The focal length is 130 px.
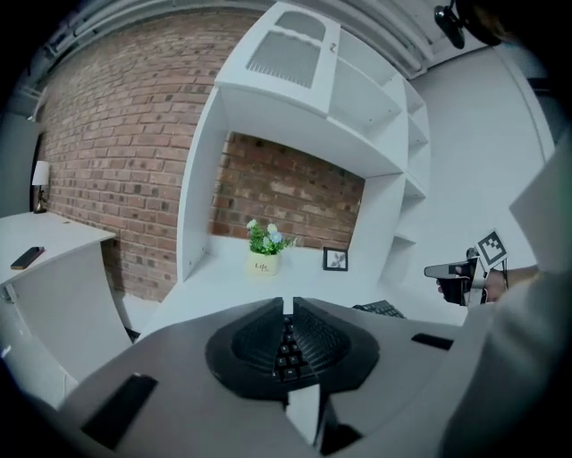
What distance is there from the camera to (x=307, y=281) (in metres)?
0.484

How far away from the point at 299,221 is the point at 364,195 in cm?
37.0

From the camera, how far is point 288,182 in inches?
24.42

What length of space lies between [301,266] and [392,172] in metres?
0.588

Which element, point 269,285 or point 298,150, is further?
point 298,150

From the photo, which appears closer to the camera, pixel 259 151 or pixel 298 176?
pixel 259 151

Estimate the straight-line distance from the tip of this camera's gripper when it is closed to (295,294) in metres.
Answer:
0.312

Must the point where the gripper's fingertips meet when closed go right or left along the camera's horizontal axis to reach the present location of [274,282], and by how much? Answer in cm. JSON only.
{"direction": "left", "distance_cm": 4.4}

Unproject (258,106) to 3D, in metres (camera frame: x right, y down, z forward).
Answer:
(-0.075, -0.344, 0.296)

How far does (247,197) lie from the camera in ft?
1.920

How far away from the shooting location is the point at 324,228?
2.379 ft

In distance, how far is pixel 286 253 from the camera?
0.607 metres

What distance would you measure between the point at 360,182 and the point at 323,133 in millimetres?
489

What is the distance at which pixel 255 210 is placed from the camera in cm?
60.7

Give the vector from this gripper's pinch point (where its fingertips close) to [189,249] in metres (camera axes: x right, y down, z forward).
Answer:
(-0.273, 0.000, 0.213)

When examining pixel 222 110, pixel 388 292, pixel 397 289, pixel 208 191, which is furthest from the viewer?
pixel 397 289

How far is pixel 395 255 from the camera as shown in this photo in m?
0.647

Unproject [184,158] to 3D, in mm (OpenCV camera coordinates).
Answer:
(-447, -315, 474)

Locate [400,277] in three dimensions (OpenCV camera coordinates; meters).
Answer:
(0.638, 0.266, 0.588)

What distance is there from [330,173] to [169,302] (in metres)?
0.807

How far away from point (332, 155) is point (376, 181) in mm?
269

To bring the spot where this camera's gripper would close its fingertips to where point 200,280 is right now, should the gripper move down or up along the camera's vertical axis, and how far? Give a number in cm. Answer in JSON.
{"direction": "down", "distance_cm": 9.2}

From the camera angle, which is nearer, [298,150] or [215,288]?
[215,288]

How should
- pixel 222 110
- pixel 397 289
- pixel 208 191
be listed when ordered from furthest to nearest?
1. pixel 397 289
2. pixel 208 191
3. pixel 222 110

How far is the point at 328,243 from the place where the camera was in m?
0.752

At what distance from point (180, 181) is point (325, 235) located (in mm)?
776

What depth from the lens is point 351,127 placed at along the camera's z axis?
57.0 centimetres
